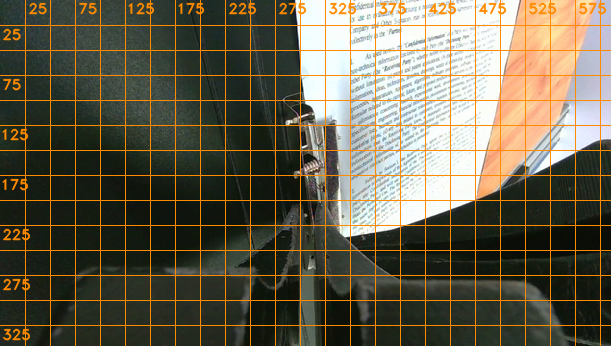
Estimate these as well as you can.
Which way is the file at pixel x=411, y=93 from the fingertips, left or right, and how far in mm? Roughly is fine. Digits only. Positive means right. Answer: +60
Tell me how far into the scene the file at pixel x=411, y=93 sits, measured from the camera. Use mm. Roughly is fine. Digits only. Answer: 184
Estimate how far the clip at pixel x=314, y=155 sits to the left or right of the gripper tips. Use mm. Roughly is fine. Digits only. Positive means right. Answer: +3
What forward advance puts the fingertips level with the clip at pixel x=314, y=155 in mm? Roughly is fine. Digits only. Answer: 15
